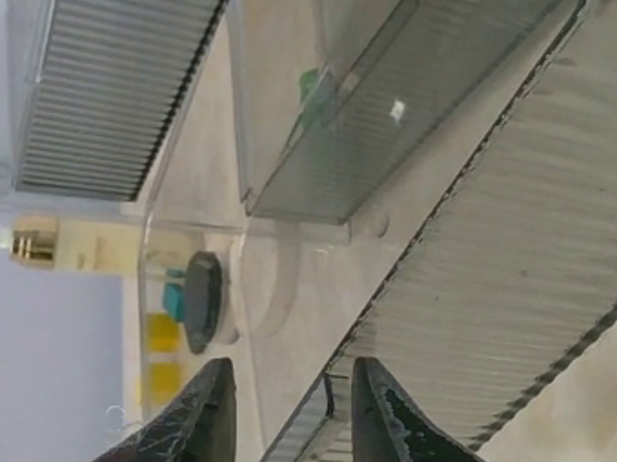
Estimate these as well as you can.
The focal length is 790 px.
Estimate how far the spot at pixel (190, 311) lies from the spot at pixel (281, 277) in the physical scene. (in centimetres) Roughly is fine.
~11 centimetres
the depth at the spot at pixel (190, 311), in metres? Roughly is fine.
~0.54 metres
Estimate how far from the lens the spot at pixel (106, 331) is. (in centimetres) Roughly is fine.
~95 centimetres
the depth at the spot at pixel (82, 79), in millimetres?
~266 millimetres
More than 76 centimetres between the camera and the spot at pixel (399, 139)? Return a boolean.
False
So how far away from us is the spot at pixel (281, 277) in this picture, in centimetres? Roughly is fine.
~46 centimetres
